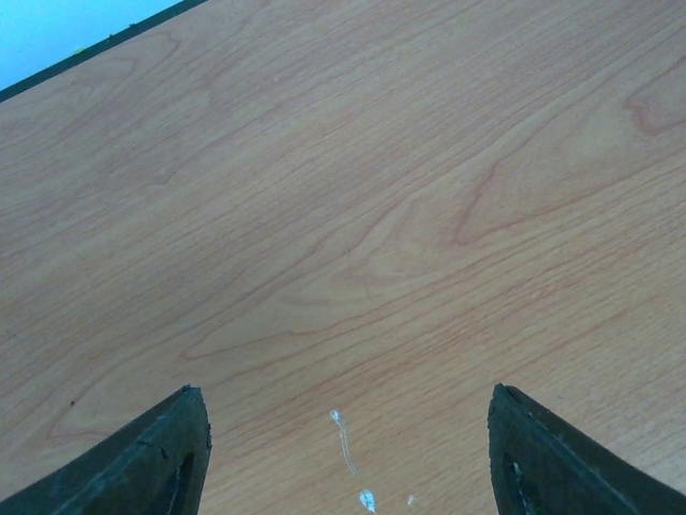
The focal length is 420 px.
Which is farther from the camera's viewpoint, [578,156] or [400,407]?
[578,156]

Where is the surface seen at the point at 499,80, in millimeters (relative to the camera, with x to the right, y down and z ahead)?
(82, -93, 221)

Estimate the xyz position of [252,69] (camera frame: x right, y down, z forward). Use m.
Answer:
(-0.051, -0.107, 0.240)

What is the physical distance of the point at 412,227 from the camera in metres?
0.20

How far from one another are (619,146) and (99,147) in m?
0.27

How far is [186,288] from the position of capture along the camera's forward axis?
0.664 feet

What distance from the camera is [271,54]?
0.24 meters

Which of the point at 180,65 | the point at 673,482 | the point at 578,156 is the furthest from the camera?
the point at 180,65

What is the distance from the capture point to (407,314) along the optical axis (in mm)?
187

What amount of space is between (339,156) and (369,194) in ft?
0.09

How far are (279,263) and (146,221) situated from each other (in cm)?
7.6

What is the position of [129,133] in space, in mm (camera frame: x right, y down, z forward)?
(-120, -70, 235)

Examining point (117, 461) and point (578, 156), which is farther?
point (578, 156)

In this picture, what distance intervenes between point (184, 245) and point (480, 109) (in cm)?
16.5

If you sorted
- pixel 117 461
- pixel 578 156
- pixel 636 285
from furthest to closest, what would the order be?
pixel 578 156 > pixel 636 285 > pixel 117 461

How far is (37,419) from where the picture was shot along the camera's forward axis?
190 mm

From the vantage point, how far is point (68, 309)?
0.21 meters

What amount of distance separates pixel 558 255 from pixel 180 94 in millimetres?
217

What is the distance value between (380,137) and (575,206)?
3.89 inches

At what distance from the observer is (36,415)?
19.1cm

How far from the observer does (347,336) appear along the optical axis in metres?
0.19

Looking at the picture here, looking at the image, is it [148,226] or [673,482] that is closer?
[673,482]

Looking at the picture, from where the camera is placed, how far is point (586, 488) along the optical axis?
5.7cm
